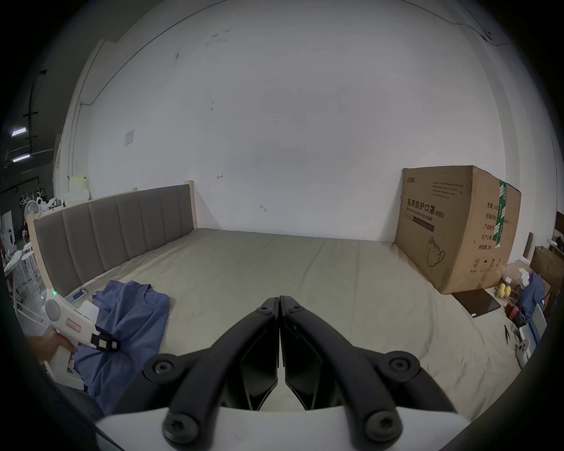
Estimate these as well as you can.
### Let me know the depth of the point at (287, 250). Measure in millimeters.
869 millimeters

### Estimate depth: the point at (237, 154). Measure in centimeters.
106.5 centimeters

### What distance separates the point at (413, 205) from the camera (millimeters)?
756 millimeters

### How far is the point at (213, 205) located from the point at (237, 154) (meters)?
0.421 meters

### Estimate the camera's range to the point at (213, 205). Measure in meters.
1.206 meters

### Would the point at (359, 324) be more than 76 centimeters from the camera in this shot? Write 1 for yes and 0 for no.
0

